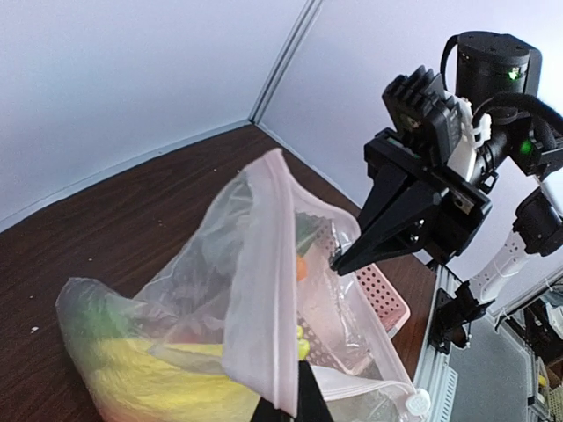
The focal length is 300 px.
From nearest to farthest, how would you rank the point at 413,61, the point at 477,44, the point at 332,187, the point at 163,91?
1. the point at 477,44
2. the point at 163,91
3. the point at 413,61
4. the point at 332,187

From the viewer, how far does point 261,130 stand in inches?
33.08

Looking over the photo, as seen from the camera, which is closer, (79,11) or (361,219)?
(361,219)

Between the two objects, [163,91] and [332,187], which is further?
[332,187]

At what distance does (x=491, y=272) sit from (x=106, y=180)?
0.766 meters

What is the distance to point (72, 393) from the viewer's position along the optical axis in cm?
25.2

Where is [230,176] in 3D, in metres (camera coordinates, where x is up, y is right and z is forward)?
(0.098, -0.132, 0.647)

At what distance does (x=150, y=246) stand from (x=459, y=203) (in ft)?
1.433

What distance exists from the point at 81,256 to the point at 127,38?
0.343 m

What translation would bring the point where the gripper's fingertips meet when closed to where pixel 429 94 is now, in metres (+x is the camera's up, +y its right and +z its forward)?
(0.113, 0.065, 0.028)

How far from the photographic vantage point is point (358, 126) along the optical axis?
2.480ft

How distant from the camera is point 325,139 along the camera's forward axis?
81.9cm

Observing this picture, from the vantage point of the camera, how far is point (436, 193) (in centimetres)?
17.3

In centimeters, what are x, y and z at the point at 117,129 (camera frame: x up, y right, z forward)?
(16.8, -31.9, 46.9)

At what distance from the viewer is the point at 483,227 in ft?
2.321

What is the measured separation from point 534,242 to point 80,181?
0.801 meters

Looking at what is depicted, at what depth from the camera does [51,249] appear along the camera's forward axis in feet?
1.152

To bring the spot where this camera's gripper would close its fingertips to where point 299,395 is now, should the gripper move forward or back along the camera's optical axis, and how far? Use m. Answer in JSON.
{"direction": "back", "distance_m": 0.023}

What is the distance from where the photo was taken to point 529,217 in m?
0.380

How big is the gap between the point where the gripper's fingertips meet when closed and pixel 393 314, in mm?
478

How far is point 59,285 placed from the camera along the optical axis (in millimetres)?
328

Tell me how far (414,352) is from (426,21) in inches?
29.90

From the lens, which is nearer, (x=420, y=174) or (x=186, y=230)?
(x=420, y=174)

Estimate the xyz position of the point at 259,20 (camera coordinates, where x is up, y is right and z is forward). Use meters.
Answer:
(0.454, -0.068, 0.567)

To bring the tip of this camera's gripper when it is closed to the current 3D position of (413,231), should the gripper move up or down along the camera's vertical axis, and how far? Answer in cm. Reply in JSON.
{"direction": "up", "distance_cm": 4.5}

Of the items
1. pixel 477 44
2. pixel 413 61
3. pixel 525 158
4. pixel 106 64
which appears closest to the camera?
pixel 477 44

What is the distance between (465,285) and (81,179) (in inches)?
32.33
